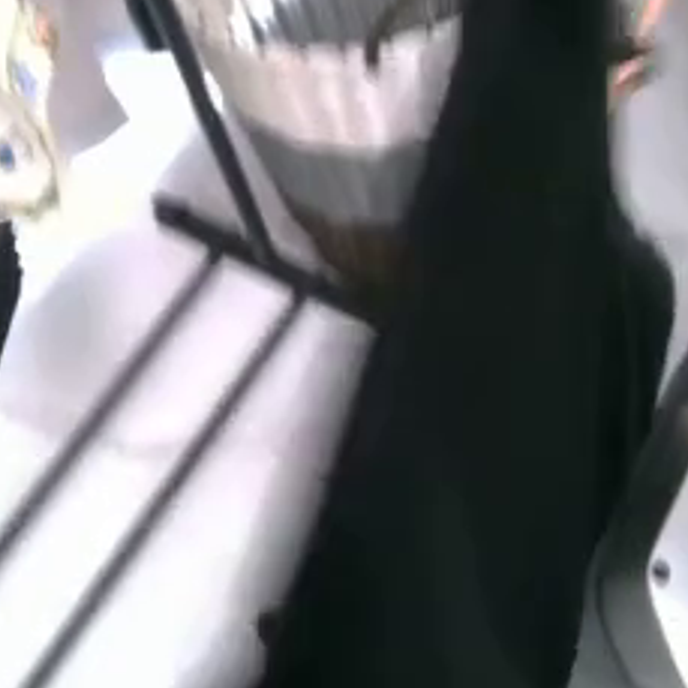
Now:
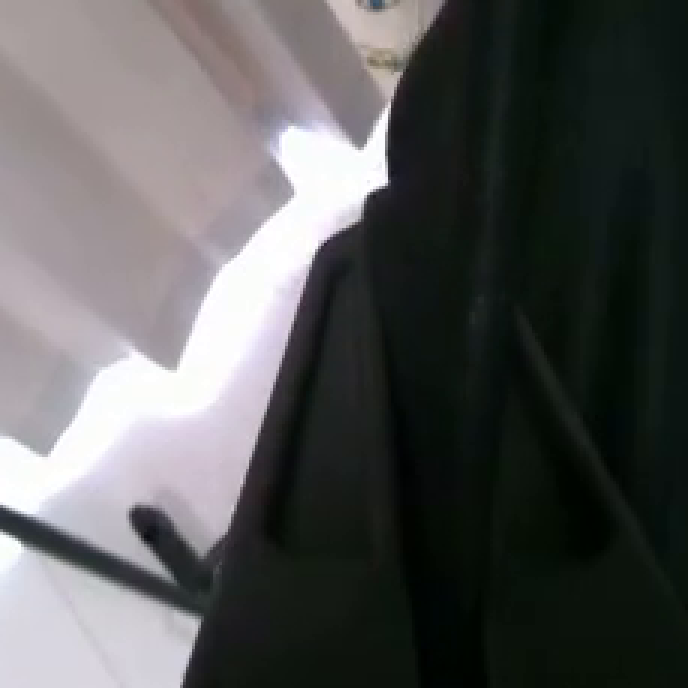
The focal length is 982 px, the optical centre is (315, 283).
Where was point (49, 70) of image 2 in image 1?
out of view
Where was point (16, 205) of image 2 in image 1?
out of view
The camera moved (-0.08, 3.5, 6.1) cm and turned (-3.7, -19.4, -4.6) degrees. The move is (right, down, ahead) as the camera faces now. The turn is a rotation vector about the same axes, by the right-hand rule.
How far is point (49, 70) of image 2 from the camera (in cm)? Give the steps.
Match in image 1: out of view, so can't triangulate
Depth by eye ≈ 108.1 cm
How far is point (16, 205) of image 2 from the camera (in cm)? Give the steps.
Match in image 1: out of view, so can't triangulate
Depth by eye ≈ 114.1 cm
